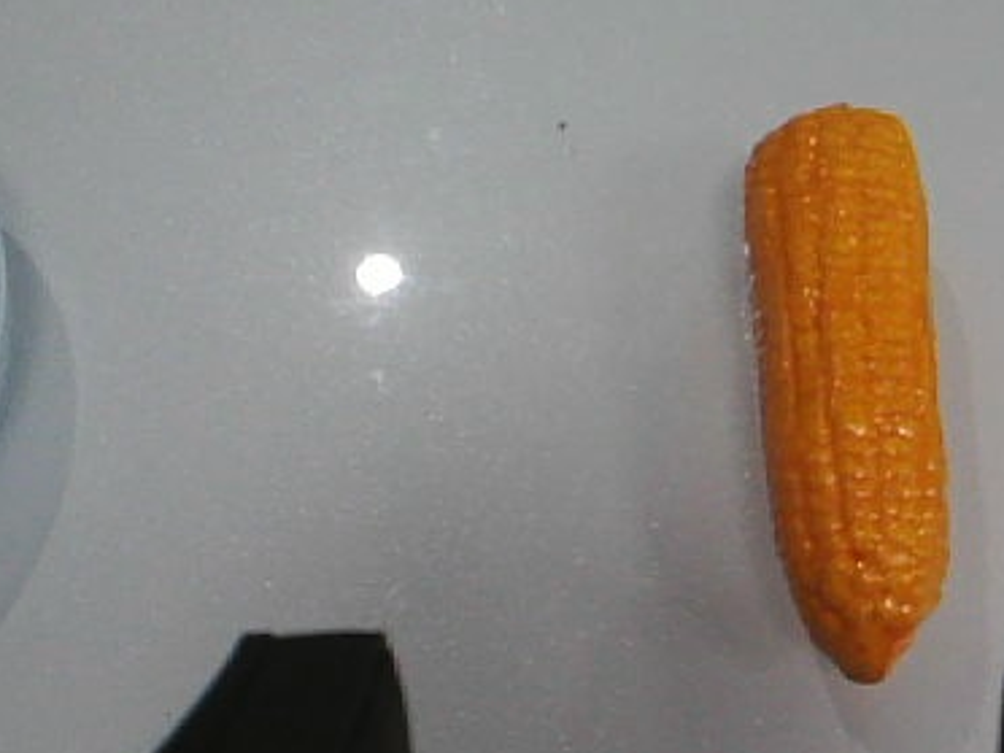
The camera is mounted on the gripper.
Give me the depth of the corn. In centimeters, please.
30.6 cm
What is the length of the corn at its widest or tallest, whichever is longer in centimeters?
13.3 cm
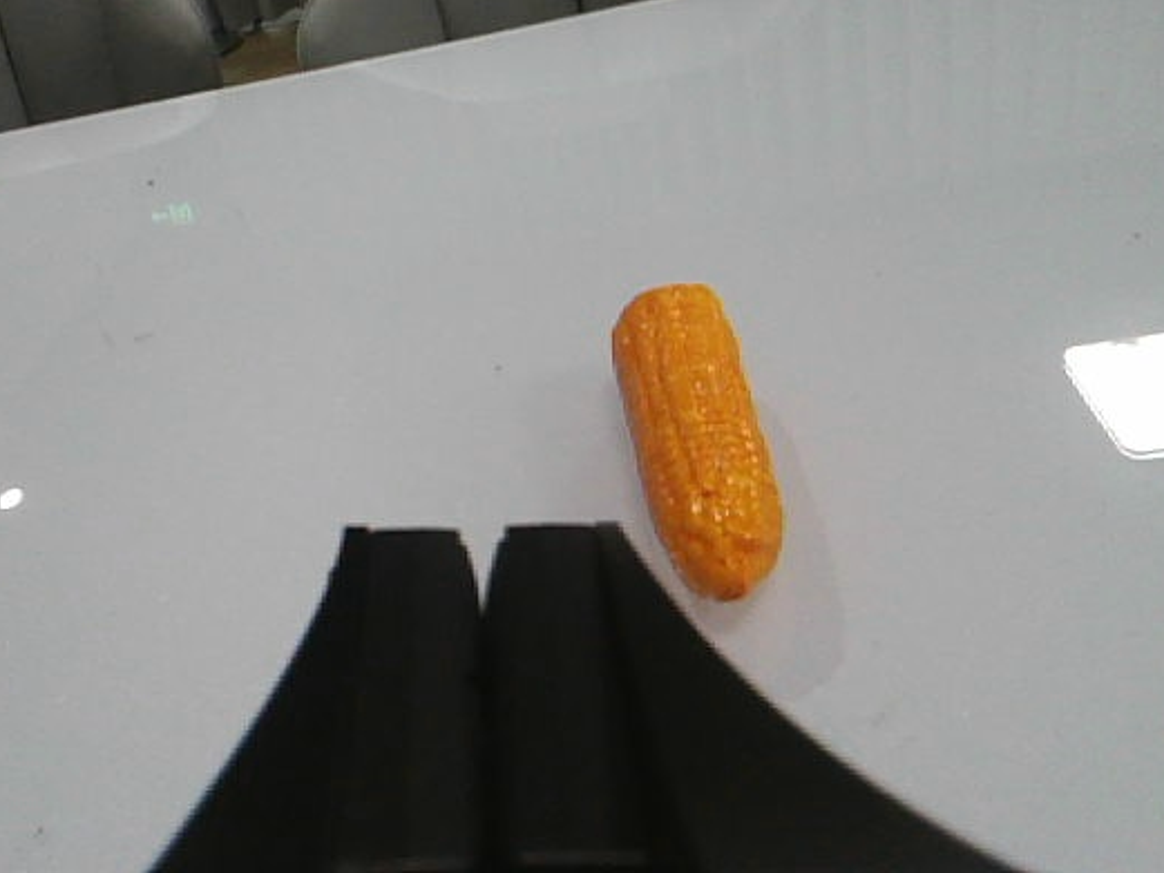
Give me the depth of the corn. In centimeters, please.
32.1 cm
